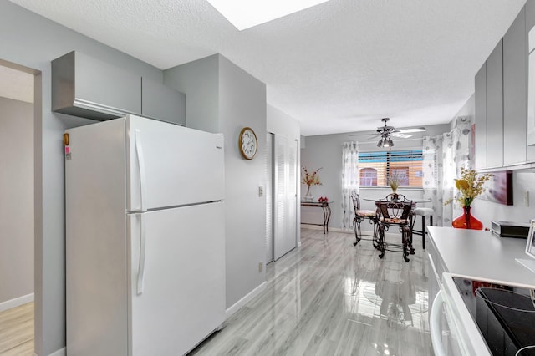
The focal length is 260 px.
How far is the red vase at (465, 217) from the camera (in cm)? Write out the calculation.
Edges: (451, 224), (483, 225)
Physical size ≈ 30.3 cm
Size in pixels = sqrt((483 - 451)^2 + (225 - 224)^2) = 32 px
Depth = focal length * physical size / size in pixels = 260 * 30.3 / 32 = 246.2 cm
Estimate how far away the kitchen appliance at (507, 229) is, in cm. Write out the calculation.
Edges: (490, 228), (528, 231)
Physical size ≈ 27.2 cm
Size in pixels = sqrt((528 - 490)^2 + (231 - 228)^2) = 38 px
Depth = focal length * physical size / size in pixels = 260 * 27.2 / 38 = 186.1 cm
